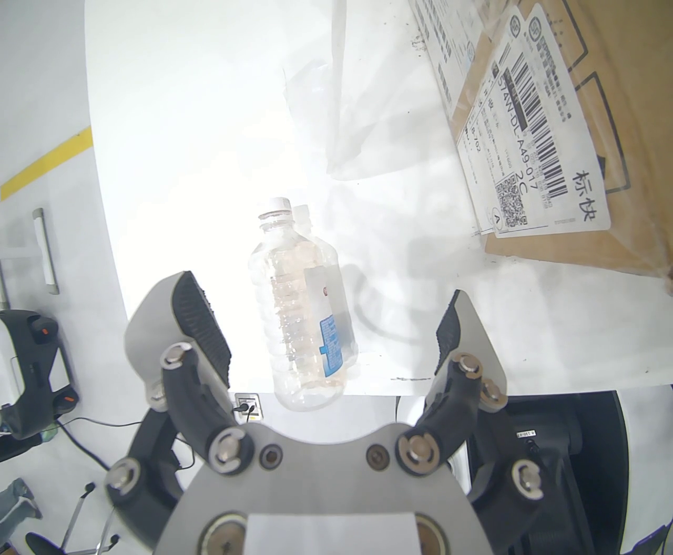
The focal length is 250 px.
Which is closer to the camera if you compare the spot at pixel column 60, row 140 and the spot at pixel column 506, row 85?
A) the spot at pixel column 506, row 85 B) the spot at pixel column 60, row 140
Answer: A
For this image, determine the depth of the spot at pixel column 123, row 162.
A) 10.1 cm B) 26.9 cm C) 44.0 cm D) 16.5 cm
Answer: B
how far away is the spot at pixel column 160, row 14 from the camera in this shot
A) 23.0 cm B) 37.8 cm
Answer: A
What distance separates the spot at pixel column 60, row 125 from the camera?
A) 212.1 cm B) 109.5 cm
Answer: B
Between the spot at pixel column 123, row 162 and the spot at pixel column 318, row 337, what's the distance?
A) 29.4 cm B) 18.9 cm
Answer: A
I want to know how far the spot at pixel column 353, row 290 is from the camera.
A) 41.4 cm B) 138.1 cm C) 75.6 cm D) 22.7 cm
Answer: D
What's the range from the camera to the spot at pixel column 318, row 337?
A) 19.6 cm B) 4.6 cm C) 9.5 cm D) 40.4 cm
Answer: A
The spot at pixel column 353, row 290 and the spot at pixel column 506, row 85: distance?
A) 11.2 cm B) 16.7 cm
Answer: B
